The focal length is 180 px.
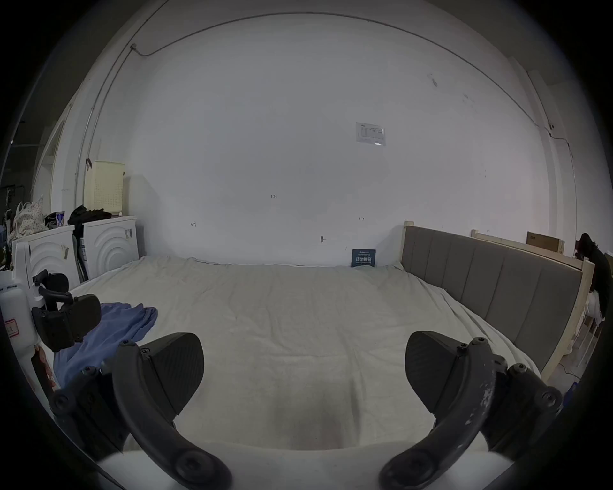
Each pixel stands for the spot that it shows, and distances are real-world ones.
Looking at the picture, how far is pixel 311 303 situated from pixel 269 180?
866mm

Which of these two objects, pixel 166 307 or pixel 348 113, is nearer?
pixel 166 307

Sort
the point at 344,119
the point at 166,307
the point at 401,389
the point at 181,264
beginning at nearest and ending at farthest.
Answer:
the point at 401,389, the point at 166,307, the point at 181,264, the point at 344,119

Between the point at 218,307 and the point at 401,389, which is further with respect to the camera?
the point at 218,307

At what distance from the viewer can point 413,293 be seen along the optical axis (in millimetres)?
736

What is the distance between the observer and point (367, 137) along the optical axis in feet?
3.64

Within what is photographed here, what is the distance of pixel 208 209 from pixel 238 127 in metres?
0.65

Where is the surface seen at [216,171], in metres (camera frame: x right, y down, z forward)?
(-0.656, -0.540, 1.147)

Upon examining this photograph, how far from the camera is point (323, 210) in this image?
1.21 metres

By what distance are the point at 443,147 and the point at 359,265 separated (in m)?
1.26

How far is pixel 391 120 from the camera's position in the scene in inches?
42.38

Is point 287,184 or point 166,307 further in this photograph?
point 287,184

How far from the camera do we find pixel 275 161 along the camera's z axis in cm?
114.3

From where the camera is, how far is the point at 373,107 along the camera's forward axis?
3.469 ft

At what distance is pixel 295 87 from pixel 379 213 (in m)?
1.15

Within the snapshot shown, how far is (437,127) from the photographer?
1.06 metres

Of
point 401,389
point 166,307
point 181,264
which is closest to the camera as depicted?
point 401,389

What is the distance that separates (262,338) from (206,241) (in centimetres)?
103.6

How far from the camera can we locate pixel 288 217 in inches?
47.72

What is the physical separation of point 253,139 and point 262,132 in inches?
3.13

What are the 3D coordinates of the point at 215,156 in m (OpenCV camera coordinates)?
(-0.674, -0.660, 1.125)

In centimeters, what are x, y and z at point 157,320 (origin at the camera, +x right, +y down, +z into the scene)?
(-50.2, 25.2, 44.1)

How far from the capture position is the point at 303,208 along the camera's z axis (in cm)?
120.3
